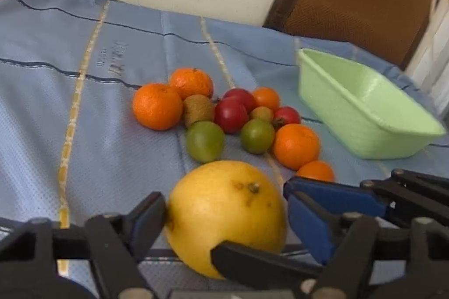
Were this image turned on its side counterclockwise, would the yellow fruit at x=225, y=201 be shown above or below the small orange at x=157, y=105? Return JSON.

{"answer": "above"}

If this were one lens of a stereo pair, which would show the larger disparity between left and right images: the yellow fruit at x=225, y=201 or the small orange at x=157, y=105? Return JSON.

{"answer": "the yellow fruit"}

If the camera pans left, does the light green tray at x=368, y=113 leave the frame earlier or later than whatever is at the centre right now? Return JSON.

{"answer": "earlier"}

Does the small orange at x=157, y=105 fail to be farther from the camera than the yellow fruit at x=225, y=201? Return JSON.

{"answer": "no"}

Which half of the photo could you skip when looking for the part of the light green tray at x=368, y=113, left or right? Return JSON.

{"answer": "left"}

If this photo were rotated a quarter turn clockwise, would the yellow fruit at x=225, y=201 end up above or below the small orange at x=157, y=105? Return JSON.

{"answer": "below"}

